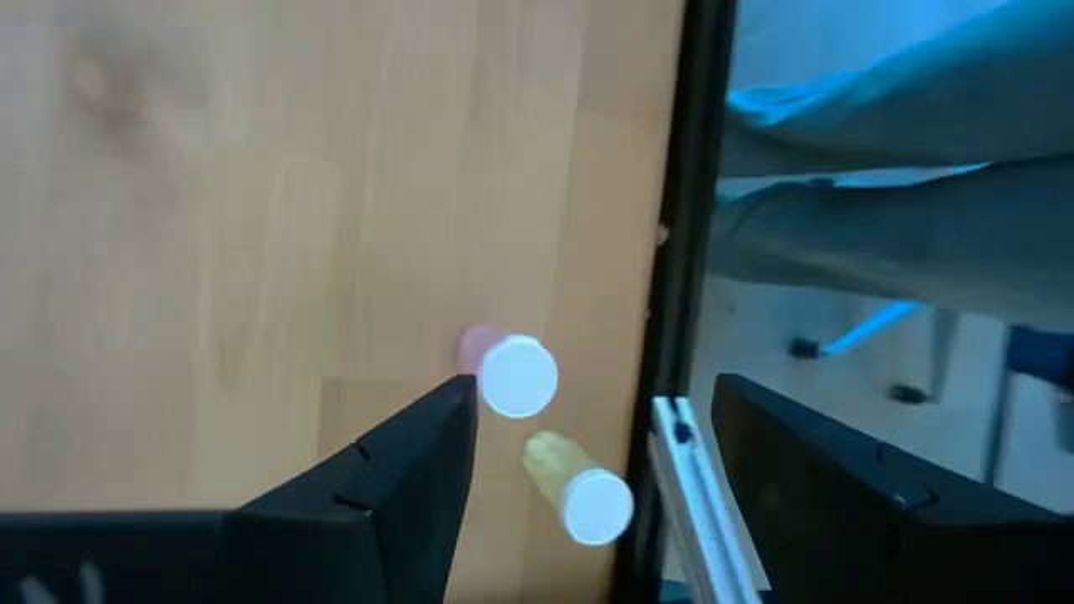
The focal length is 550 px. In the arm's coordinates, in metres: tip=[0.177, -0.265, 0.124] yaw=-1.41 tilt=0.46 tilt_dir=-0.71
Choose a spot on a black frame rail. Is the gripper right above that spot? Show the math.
Black frame rail: pixel (680, 252)
Where the gripper would land: (489, 351)
Gap right in the picture ~ 0.112 m
Gap up in the picture ~ 0.037 m
Picture right, in the arm's axes = (cos(yaw), sin(yaw)) = (cos(-1.41), sin(-1.41)) = (0.160, -0.987)
Picture up, in the arm's axes = (-sin(yaw), cos(yaw)) = (0.987, 0.160)
Move = gap right * picture right + gap up * picture up = 0.112 * (0.160, -0.987) + 0.037 * (0.987, 0.160) = (0.054, -0.105) m
Goal = tip + move = (0.177, -0.265) + (0.054, -0.105) = (0.231, -0.370) m
Distance to move = sqrt(0.054**2 + (-0.105)**2) = 0.118 m
Lined up (within 0.02 m)? 0.118 >= 0.02, so no
